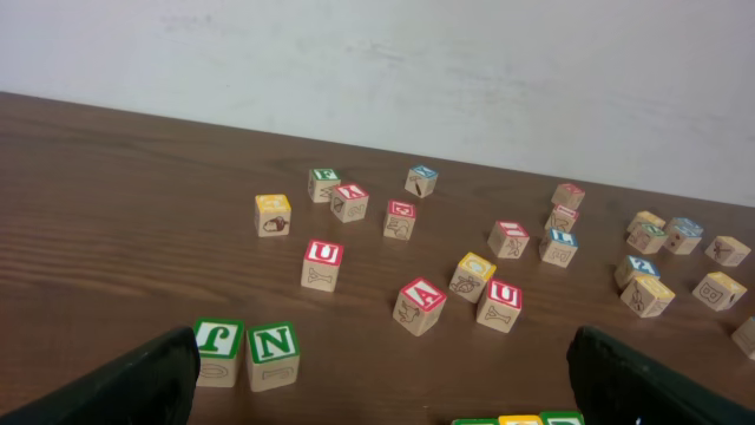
How far forward, along the gripper's axis, is the green-faced cube seen at 218,332 from the tips of the jaws?
Answer: 114 millimeters in the pointing direction.
What's the sideways correction so the jaws line up with the green-faced cube seen at 218,332?
Answer: For the green-faced cube seen at 218,332: 102 millimeters left.
